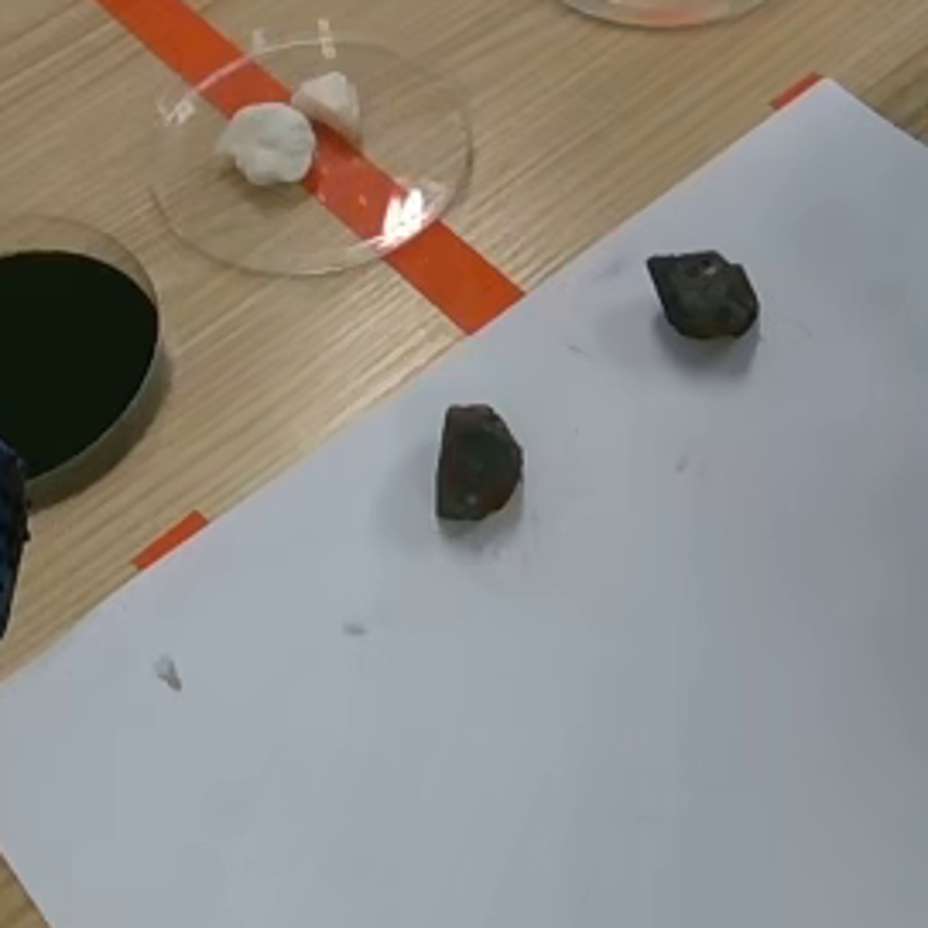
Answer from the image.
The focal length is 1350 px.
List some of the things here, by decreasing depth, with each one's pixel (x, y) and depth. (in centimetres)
clear petri dish: [412, 159]; 37.8 cm
white rock: [327, 97]; 37.7 cm
white rock: [272, 145]; 36.7 cm
dark rock: [707, 296]; 32.5 cm
dark rock: [481, 464]; 30.7 cm

